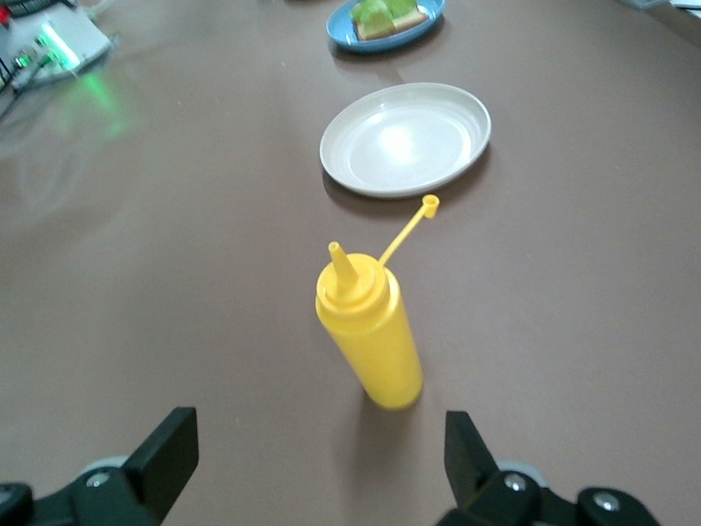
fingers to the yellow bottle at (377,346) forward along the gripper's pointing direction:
0.074 metres.
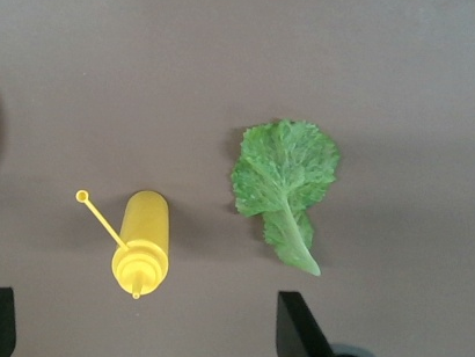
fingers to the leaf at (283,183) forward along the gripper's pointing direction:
0.315 metres.
